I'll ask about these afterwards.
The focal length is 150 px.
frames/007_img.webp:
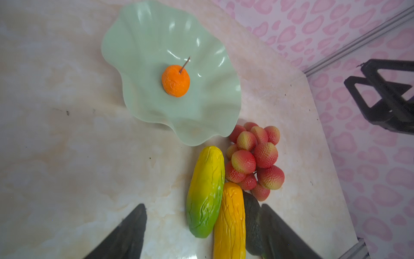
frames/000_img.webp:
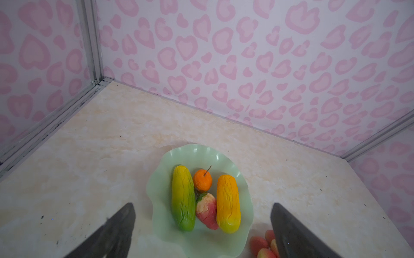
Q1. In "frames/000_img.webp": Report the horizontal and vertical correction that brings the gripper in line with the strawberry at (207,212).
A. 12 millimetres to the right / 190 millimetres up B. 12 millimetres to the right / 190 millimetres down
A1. B

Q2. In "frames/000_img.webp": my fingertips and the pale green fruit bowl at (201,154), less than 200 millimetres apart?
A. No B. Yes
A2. A

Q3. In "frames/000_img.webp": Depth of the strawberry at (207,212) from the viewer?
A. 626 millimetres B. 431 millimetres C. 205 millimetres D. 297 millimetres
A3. D

